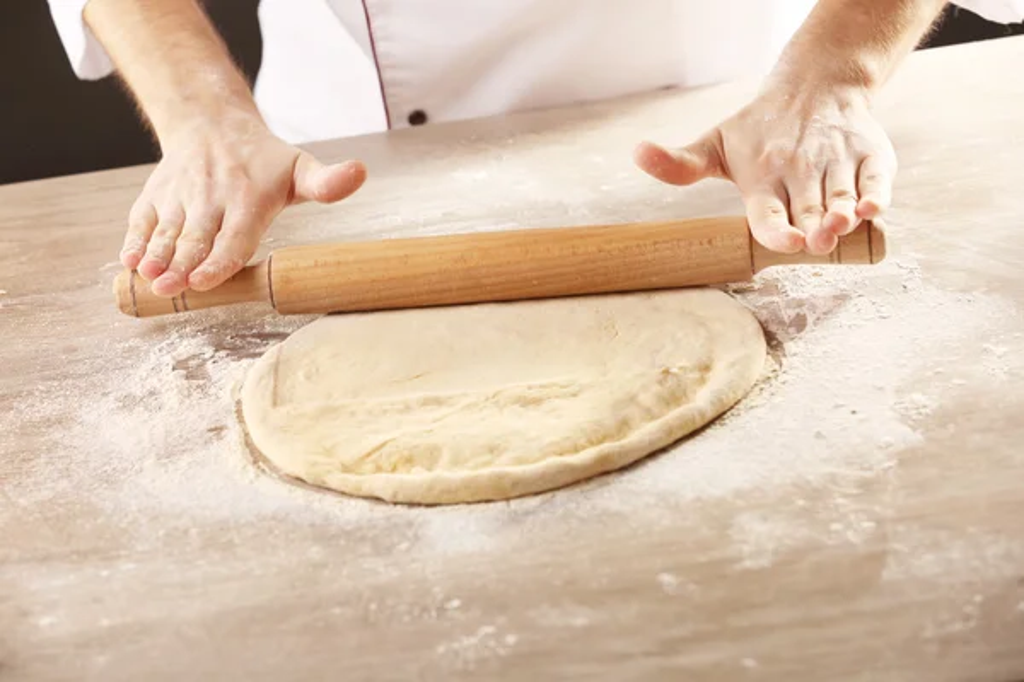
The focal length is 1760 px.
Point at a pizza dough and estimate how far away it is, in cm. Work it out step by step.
Pixel: (497, 391)
Edges: (246, 427), (763, 355)
Apparent span = sqrt((763 - 246)^2 + (427 - 355)^2) = 522 px
Actual span ≈ 27.2 cm
Depth = focal length * actual span / apparent span = 1760 * 27.2 / 522 = 91.7 cm
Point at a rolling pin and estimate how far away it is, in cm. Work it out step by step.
Pixel: (497, 265)
Edges: (115, 292), (879, 237)
Apparent span = sqrt((879 - 115)^2 + (292 - 237)^2) = 766 px
Actual span ≈ 42.7 cm
Depth = focal length * actual span / apparent span = 1760 * 42.7 / 766 = 98.1 cm
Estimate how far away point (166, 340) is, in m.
1.03
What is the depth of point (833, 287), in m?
0.99
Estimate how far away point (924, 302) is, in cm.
97.0
